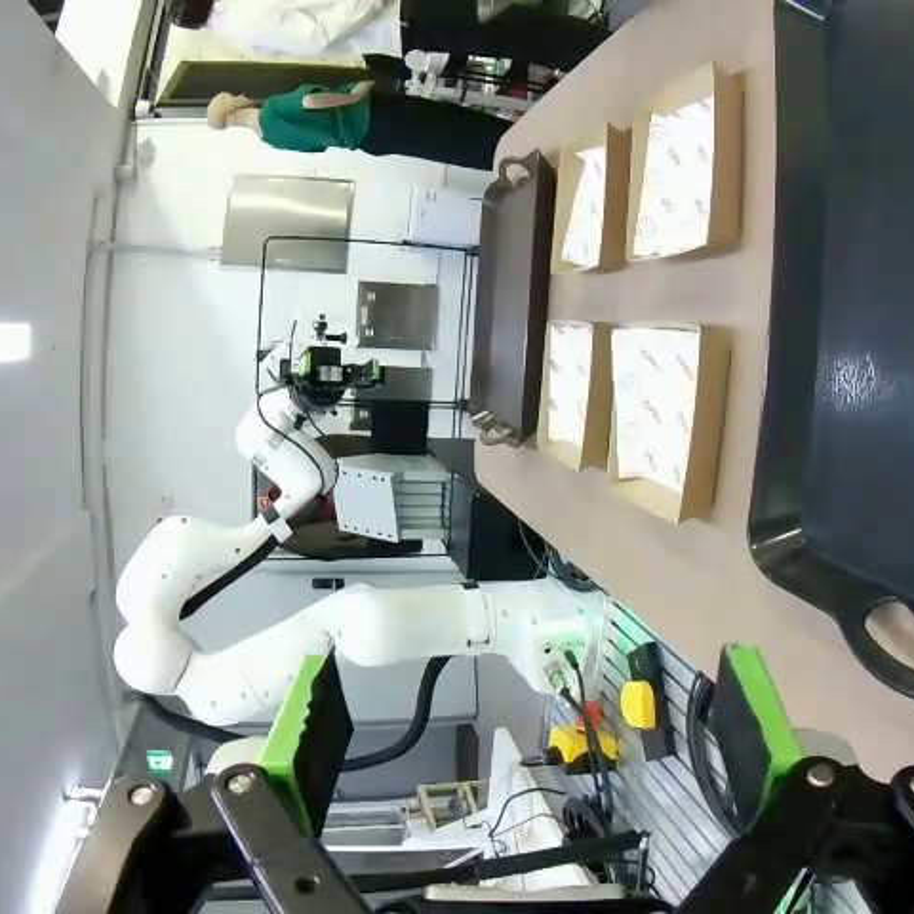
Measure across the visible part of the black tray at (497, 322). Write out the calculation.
Physical span ≈ 40.9 cm
Edge pixels: (502, 442), (521, 159)
Span in pixels = √((521 − 502)² + (442 − 159)²) = 284 px
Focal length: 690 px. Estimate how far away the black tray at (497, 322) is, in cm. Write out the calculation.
Depth = focal length × physical span / span in pixels = 690 × 40.9 / 284 = 99.4 cm
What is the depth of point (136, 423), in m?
3.940
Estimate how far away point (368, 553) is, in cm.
421.3
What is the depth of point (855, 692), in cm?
34.5
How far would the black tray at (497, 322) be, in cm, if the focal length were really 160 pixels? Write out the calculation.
Depth = focal length × physical span / span in pixels = 160 × 40.9 / 284 = 23.0 cm
